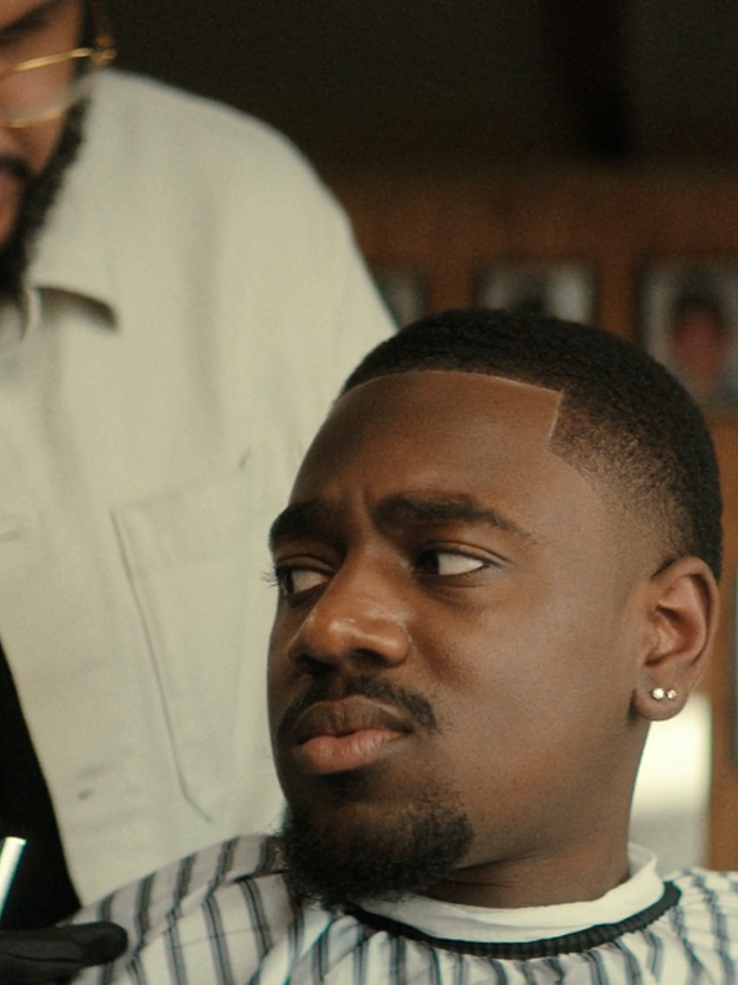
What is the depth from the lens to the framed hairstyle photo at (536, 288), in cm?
430.5
